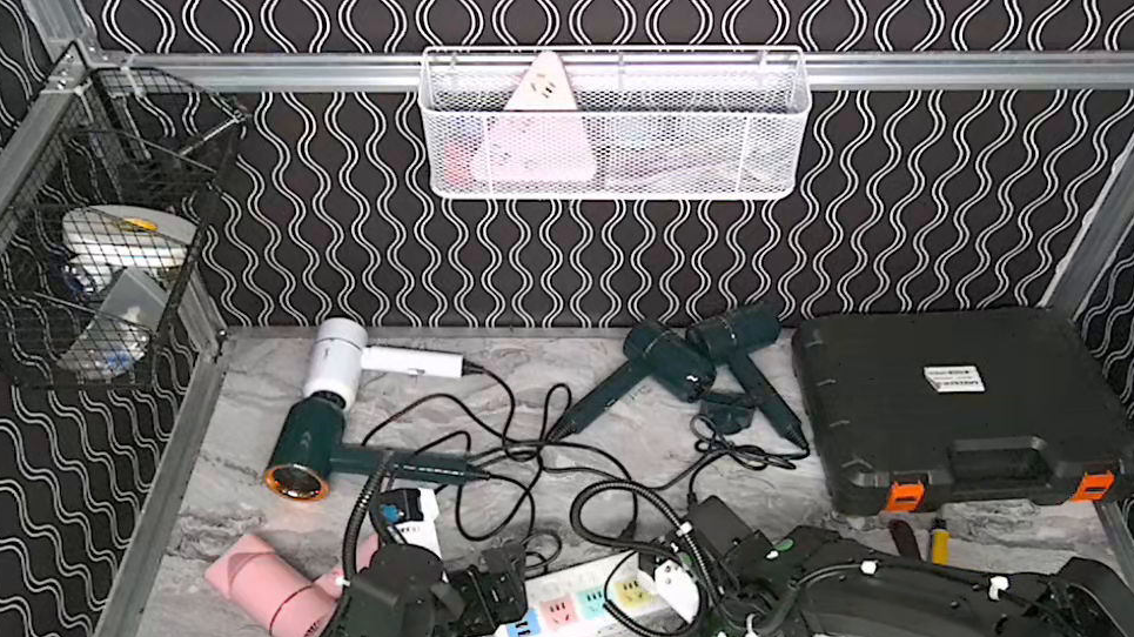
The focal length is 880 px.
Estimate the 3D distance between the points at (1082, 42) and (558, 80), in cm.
57.1
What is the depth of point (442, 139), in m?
0.893
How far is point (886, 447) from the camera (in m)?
1.004
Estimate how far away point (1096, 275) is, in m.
1.149
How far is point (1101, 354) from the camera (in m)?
1.133
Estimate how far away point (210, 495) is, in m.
1.065
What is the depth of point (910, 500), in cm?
101.0
